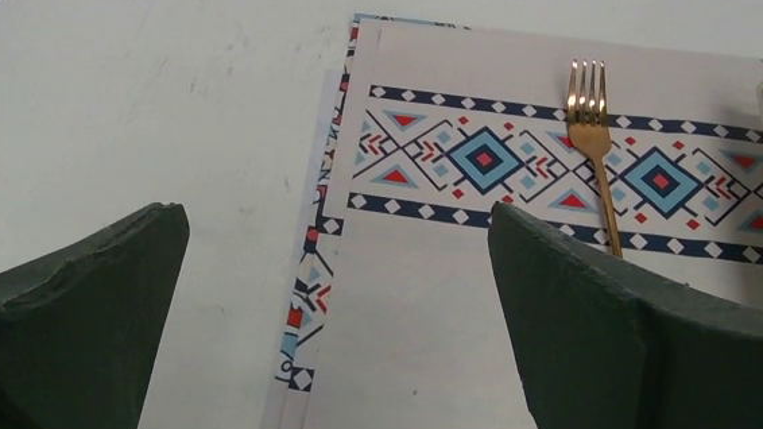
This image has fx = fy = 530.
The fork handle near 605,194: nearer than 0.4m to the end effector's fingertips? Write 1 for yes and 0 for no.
1
